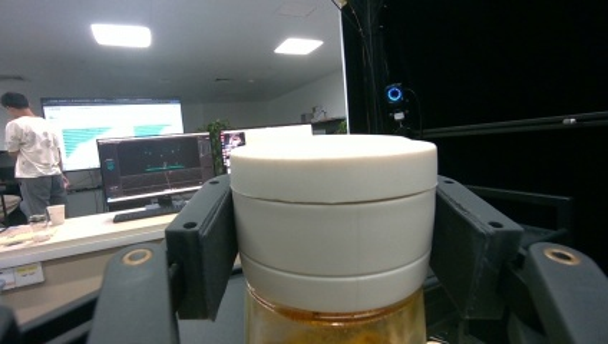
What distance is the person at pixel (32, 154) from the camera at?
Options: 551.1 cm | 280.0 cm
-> 280.0 cm
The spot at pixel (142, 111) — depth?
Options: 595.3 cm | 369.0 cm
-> 369.0 cm
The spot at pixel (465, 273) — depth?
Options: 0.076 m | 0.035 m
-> 0.076 m
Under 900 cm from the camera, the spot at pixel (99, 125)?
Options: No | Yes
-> Yes
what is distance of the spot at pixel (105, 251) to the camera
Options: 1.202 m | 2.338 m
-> 1.202 m
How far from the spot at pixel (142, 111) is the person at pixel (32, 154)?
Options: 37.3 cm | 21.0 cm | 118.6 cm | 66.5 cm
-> 118.6 cm
